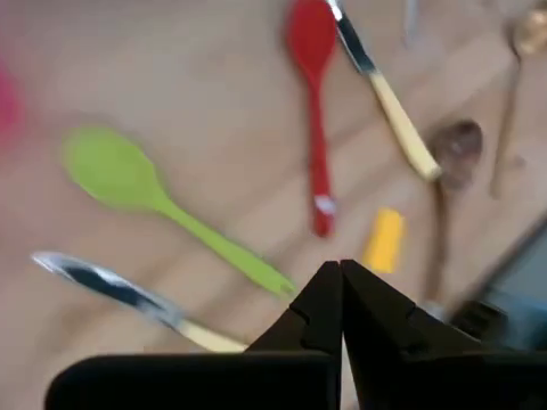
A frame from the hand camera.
Prompt: Is the red spoon located at (312, 38) inside 30 centimetres of the manipulator's finger tips? True or false?
Response: true

Prompt: Along the direction of approach, how far does the green spoon located at (109, 166) lie ahead of the tips in cm?
Response: 14.1

Prompt: Relative to the gripper, is the green spoon located at (109, 166) on the left? True or false?
Response: true

